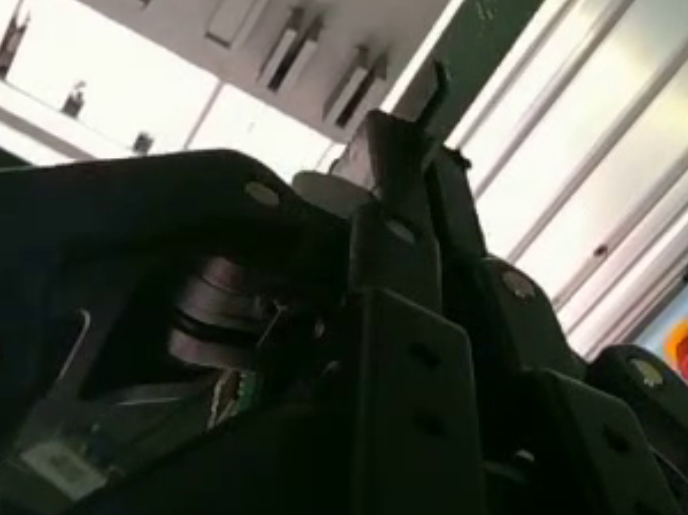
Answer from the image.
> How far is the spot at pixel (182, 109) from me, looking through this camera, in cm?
46.0
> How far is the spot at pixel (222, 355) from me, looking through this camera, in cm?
11.3
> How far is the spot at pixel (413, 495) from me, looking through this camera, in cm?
7.7
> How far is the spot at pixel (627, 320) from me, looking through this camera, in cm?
51.4
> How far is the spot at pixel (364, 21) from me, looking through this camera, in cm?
42.0
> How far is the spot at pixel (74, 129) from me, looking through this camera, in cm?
46.9
